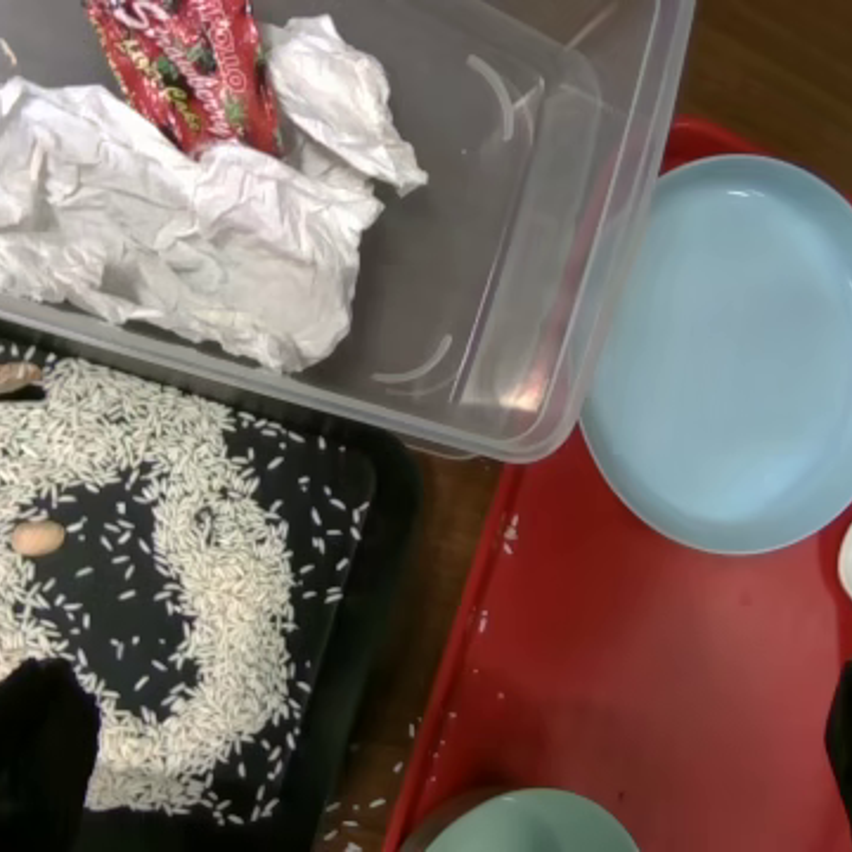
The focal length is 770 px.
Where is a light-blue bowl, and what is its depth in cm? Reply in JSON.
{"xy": [749, 382], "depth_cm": 37.7}
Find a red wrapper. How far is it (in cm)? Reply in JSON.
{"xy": [185, 57], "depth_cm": 27.0}
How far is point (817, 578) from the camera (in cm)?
39.8
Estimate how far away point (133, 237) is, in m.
0.277
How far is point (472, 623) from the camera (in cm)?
34.3
